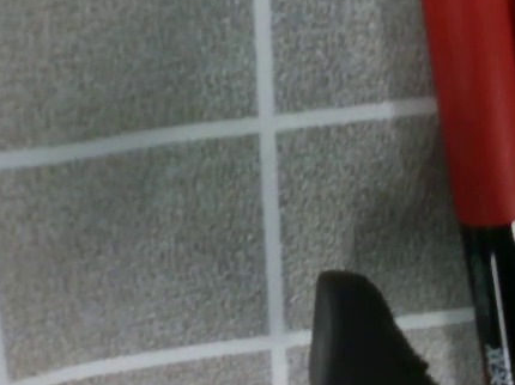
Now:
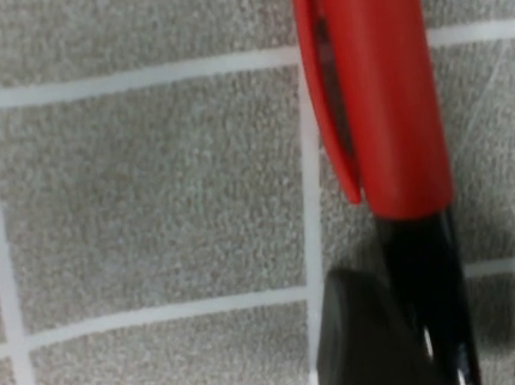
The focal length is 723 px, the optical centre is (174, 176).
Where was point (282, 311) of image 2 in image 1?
[248, 360]
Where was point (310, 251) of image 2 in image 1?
[273, 303]
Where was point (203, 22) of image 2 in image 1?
[175, 95]
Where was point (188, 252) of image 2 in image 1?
[162, 303]
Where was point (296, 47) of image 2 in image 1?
[257, 117]
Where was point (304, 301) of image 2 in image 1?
[268, 351]
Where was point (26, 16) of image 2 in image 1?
[21, 89]
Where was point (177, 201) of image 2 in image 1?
[152, 255]
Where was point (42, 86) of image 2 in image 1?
[33, 151]
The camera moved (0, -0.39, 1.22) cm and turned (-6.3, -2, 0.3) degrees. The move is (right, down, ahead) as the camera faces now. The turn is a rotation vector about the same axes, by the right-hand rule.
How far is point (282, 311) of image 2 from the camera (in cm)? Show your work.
In image 1: (248, 360)
Lens distortion: small
Corrected for the turn = (248, 360) rotated by (6.3, 2, -0.3) degrees = (273, 277)
Shift in y = 277 - 311 = -34 px
Pixels from centre = 277 - 176 = 101 px
Depth = (focal length * move down - pixels from centre * move ahead) / shift = (723 * (-0.39) - 101 * 1.22) / (-34) = (-281.97 - 123.22) / (-34) = -405.19 / (-34) = 11.9 cm
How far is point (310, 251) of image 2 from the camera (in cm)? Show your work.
In image 1: (273, 303)
Lens distortion: small
Corrected for the turn = (273, 303) rotated by (6.3, 2, -0.3) degrees = (298, 222)
Shift in y = 222 - 251 = -29 px
Pixels from centre = 222 - 176 = 46 px
Depth = (focal length * move down - pixels from centre * move ahead) / shift = (723 * (-0.39) - 46 * 1.22) / (-29) = (-281.97 - 56.12) / (-29) = -338.09 / (-29) = 11.7 cm
